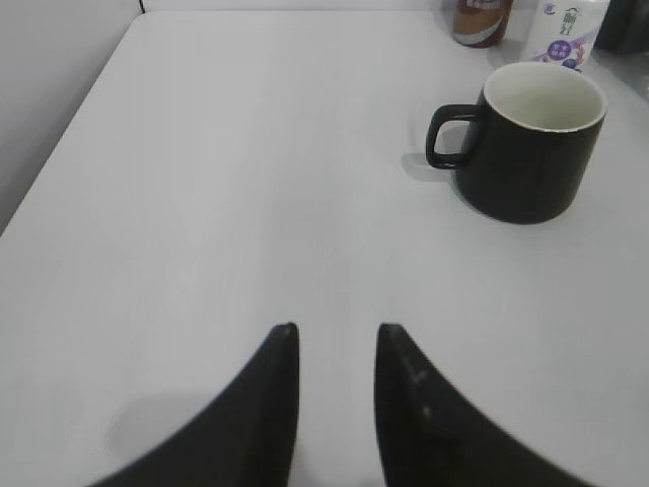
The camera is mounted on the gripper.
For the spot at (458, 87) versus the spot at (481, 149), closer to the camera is the spot at (481, 149).
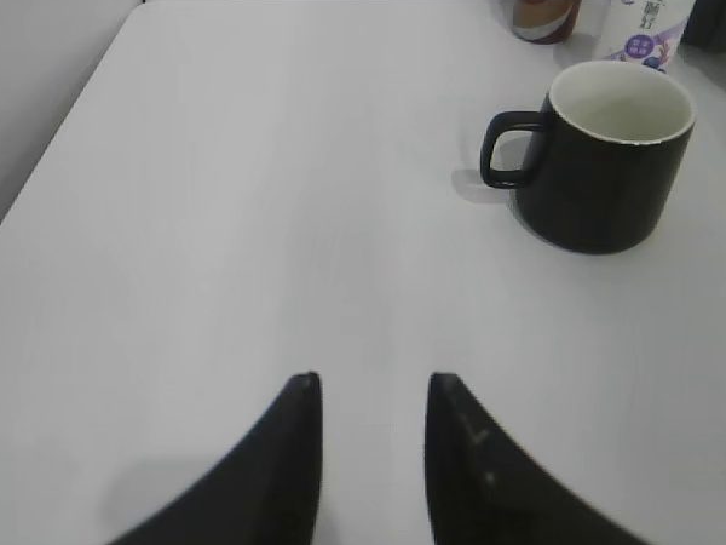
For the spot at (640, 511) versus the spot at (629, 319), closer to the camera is the spot at (640, 511).
